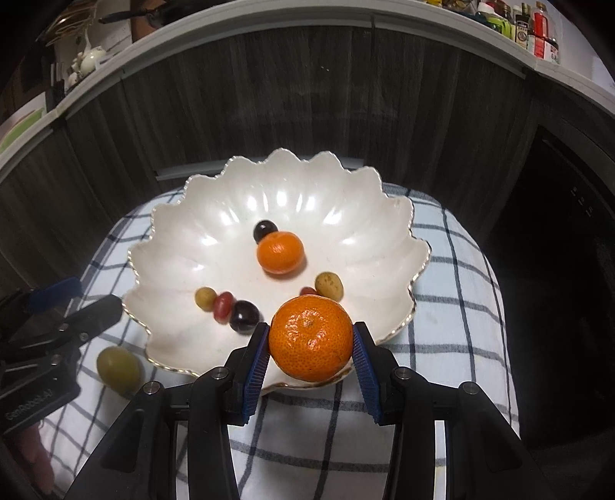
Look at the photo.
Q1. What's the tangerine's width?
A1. Best guess: 5 cm.

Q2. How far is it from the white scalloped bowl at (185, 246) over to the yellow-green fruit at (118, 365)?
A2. Estimated: 16 cm.

